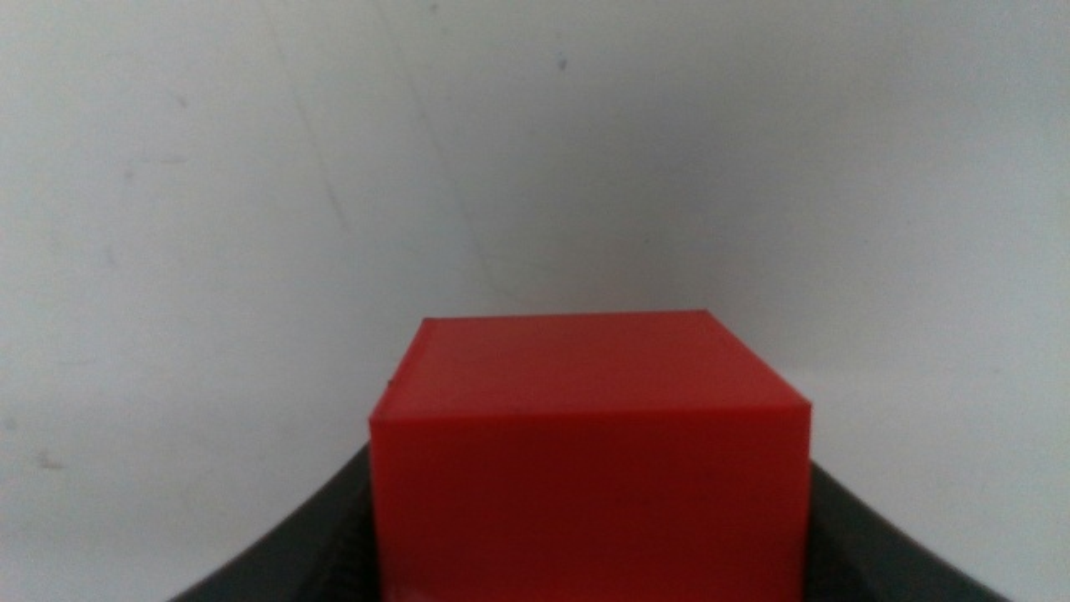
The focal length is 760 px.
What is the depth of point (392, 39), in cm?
16.1
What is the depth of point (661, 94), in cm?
16.5
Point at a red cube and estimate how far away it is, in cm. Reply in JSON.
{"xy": [592, 437], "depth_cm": 8.8}
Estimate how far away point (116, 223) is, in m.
0.17
